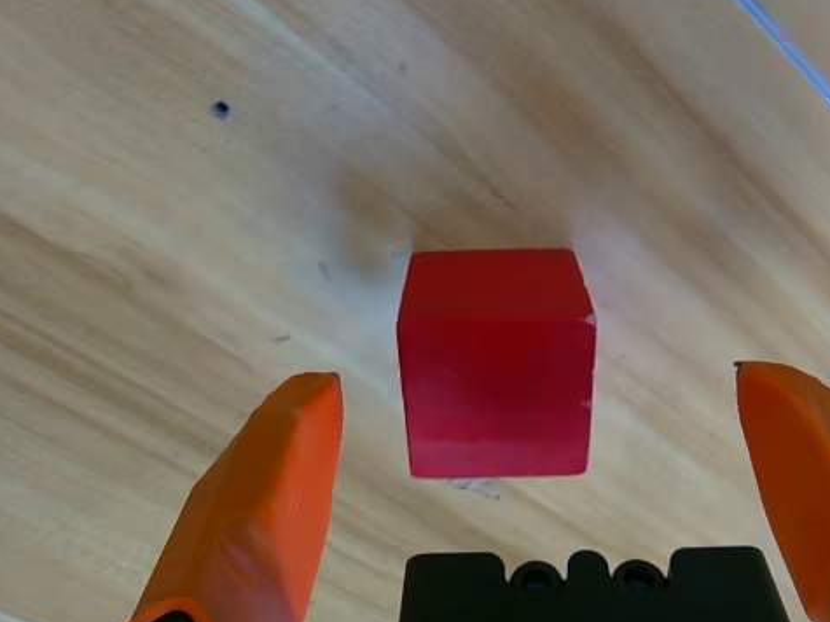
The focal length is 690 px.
From the look of it, the red cube seen at [497, 324] is 135 mm from the camera.
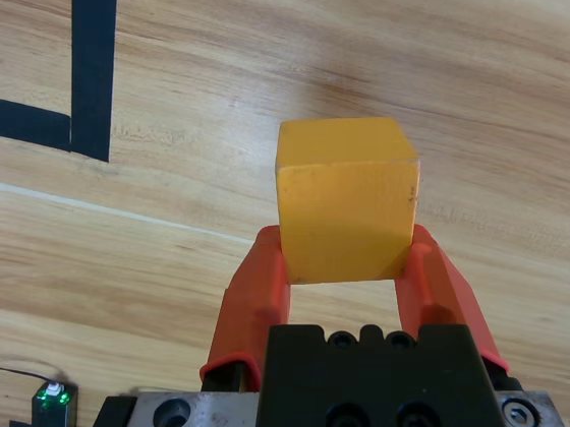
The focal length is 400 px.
From the look of it, the yellow cube seen at [347, 172] is 111 mm from the camera.
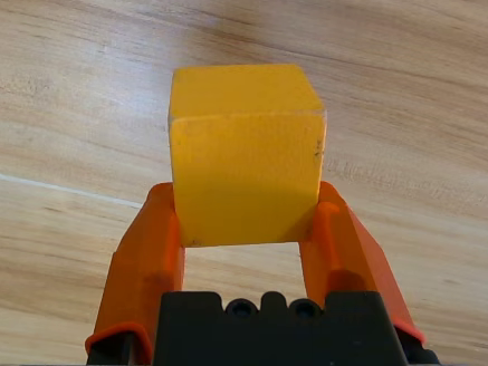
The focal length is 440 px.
From the look of it, the yellow cube seen at [247, 124] is 110 mm from the camera.
